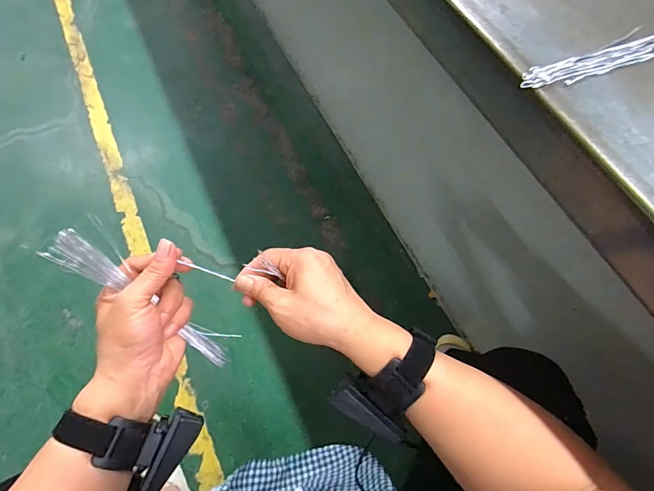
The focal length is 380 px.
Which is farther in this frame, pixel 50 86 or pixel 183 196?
pixel 50 86

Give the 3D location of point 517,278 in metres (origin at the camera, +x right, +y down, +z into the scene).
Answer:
(0.266, 0.046, 0.512)

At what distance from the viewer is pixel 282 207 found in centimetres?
96.4

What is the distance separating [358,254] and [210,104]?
0.620 m

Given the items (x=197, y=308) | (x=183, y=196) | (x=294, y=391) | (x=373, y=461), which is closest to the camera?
(x=373, y=461)

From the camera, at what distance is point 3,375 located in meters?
0.811

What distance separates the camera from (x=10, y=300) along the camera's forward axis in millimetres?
877

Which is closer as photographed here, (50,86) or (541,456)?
(541,456)

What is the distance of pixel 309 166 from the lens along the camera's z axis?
39.62 inches

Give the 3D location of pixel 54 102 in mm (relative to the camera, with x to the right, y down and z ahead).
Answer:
(-760, -400, 1116)

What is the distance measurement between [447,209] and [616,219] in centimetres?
41.3

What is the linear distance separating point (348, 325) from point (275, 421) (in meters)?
0.546

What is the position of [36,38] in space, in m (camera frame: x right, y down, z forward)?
(-0.887, -0.635, 1.223)

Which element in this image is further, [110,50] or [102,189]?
[110,50]

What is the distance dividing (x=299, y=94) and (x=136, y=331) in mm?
954

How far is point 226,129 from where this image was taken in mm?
1057

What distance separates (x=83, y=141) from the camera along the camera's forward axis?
1.053 m

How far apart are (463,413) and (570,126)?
216 millimetres

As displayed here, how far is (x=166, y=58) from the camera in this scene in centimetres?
119.3

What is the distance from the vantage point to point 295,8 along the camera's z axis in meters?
1.107

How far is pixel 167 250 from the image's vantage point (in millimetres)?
341

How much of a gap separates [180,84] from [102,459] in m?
1.092

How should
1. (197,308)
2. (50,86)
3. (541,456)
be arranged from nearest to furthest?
(541,456), (197,308), (50,86)
